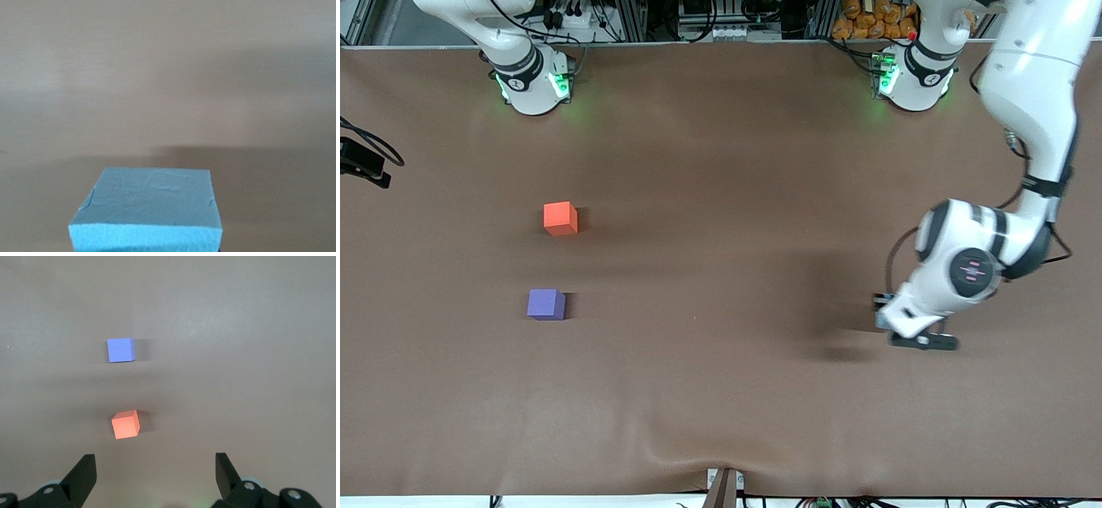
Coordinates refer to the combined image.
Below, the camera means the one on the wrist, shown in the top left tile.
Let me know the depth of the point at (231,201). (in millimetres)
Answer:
226 millimetres
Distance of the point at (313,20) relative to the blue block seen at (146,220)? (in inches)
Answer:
7.0 inches
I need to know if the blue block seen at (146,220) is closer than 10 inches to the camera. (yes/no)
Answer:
yes
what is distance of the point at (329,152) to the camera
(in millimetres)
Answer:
216 millimetres
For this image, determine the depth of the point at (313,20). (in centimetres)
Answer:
20.4 centimetres
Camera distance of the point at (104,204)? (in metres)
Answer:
0.125 metres
